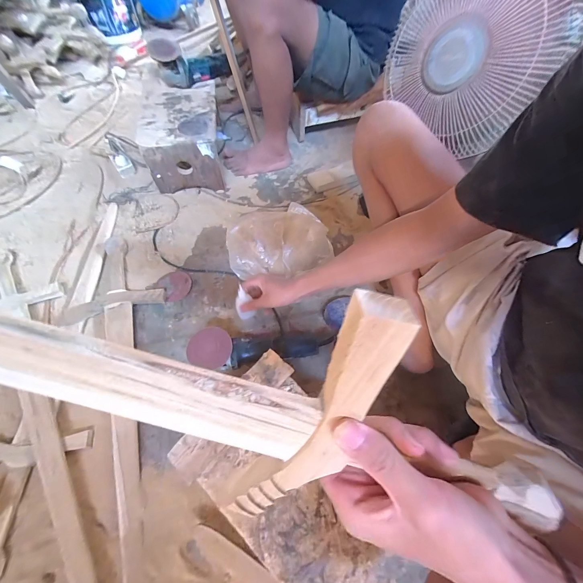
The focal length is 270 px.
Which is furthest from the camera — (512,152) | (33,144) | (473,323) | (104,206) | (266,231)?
(33,144)

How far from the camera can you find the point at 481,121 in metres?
0.555

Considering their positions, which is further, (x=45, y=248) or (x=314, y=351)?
(x=45, y=248)

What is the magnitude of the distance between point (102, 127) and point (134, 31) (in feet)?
3.029

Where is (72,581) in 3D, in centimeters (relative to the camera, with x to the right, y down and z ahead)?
(-36.5, 48.4, 45.6)

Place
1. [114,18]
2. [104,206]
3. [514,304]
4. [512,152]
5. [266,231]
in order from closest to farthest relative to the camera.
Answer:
[512,152] < [514,304] < [266,231] < [104,206] < [114,18]

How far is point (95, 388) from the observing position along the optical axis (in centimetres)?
16.3

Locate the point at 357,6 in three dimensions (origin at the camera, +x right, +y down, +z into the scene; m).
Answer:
(0.175, -0.757, 0.727)

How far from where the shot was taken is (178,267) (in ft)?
2.633

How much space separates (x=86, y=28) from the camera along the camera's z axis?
131.6cm

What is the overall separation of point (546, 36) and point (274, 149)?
0.720 metres

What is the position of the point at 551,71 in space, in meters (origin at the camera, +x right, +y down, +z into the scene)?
(0.458, -0.387, 0.481)

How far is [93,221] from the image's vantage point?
85.9cm

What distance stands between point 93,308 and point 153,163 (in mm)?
462

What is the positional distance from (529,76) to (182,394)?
2.416 feet

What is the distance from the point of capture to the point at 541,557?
0.557ft

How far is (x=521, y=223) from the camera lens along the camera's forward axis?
26.9 cm

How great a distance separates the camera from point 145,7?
173.6cm

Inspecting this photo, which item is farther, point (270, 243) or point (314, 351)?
point (270, 243)

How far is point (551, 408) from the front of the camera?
30.0 centimetres

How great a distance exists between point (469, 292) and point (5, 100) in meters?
1.769

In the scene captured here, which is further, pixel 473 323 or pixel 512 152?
pixel 473 323

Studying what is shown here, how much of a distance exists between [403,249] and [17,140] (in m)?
1.458
